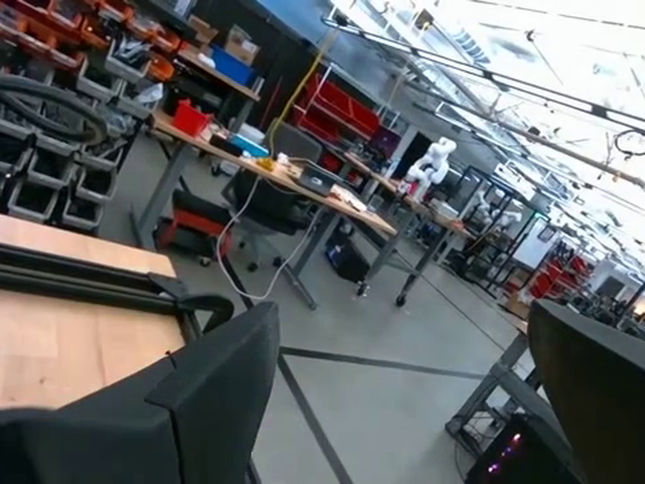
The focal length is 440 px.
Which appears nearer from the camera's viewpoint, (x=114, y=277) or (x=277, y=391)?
(x=114, y=277)

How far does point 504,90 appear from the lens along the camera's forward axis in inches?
196.78

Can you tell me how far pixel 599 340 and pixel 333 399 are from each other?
2.27 m

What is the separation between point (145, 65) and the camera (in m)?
1.86

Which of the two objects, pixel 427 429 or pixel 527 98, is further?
pixel 527 98

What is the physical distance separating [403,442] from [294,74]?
3.80m

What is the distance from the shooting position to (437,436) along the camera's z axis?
237.7 cm

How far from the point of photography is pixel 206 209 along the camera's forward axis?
2.65m

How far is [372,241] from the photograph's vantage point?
3735 millimetres

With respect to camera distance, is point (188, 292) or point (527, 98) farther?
point (527, 98)

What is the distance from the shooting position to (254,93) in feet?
12.98

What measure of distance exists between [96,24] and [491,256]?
14.978ft

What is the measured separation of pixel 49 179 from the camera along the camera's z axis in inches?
74.78

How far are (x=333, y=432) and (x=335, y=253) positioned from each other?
211.1cm

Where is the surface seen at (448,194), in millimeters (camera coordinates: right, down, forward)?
(1571, -593, 5300)

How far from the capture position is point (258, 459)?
5.340 ft

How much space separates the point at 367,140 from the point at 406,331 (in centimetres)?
240.5

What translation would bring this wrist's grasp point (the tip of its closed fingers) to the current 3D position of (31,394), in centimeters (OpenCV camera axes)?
(-29.9, 12.8, 33.2)

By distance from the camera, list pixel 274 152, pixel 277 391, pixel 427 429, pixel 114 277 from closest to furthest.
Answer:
pixel 114 277 < pixel 277 391 < pixel 427 429 < pixel 274 152

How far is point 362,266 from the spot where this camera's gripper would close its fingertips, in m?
3.75

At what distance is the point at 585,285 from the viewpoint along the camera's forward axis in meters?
4.44

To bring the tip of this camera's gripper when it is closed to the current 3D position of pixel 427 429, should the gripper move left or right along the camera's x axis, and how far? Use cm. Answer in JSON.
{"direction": "right", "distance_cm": 57.5}

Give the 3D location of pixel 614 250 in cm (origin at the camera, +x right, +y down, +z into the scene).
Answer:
(315.4, 9.4, 440.4)

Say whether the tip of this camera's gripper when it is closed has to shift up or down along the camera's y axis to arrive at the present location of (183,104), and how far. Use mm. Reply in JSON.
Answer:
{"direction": "up", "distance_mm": 661}

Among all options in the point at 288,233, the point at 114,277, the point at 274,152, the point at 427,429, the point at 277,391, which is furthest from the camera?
the point at 288,233

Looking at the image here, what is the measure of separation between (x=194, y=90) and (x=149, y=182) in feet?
2.95

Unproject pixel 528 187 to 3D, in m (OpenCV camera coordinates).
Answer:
(2.491, -0.657, 5.036)
